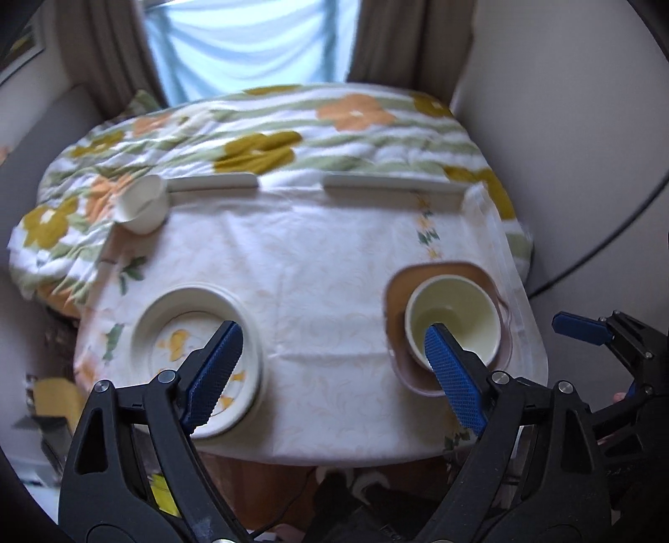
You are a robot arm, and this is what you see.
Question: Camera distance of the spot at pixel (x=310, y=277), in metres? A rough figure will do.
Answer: approximately 0.30 m

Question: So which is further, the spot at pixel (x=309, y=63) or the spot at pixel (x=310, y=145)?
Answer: the spot at pixel (x=309, y=63)

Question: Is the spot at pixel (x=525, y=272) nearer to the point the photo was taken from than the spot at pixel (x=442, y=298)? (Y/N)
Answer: N

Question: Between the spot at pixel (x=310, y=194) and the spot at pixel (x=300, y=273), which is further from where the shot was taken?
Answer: the spot at pixel (x=310, y=194)

